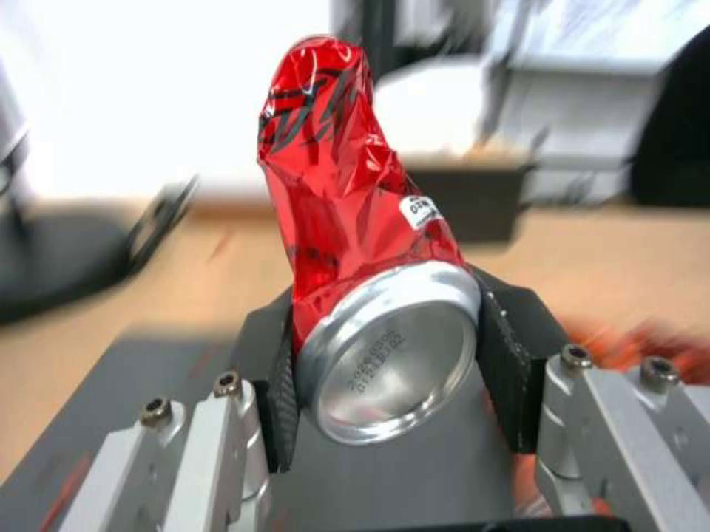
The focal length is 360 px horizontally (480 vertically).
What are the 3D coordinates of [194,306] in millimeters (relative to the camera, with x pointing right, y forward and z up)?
(-149, 335, -24)

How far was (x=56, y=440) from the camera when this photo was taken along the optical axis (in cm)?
22.4

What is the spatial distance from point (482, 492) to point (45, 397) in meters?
0.29

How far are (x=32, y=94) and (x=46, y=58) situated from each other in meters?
0.04

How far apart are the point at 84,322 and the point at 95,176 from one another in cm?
20.7

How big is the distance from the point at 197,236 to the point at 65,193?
7.26 inches

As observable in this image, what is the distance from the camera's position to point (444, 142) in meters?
0.41

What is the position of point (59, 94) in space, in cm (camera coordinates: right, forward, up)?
(-34.6, 41.8, 15.7)

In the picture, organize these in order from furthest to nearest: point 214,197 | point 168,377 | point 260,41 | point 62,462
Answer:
1. point 214,197
2. point 260,41
3. point 168,377
4. point 62,462

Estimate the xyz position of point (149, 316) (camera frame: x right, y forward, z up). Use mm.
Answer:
(-183, 322, -30)

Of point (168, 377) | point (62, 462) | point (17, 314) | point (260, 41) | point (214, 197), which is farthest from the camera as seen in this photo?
point (214, 197)

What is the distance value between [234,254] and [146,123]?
6.55 inches

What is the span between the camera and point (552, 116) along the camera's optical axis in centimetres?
234.4

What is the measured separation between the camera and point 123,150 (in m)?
0.44

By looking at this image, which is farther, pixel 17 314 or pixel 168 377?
pixel 17 314

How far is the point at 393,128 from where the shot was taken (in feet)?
1.32

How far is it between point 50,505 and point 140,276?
8.28 inches

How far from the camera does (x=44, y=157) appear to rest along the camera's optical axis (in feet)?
1.45

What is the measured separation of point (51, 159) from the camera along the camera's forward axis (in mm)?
443

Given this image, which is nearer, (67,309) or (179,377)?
(179,377)

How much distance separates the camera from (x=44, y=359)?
0.28m

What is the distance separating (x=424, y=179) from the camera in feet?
1.23
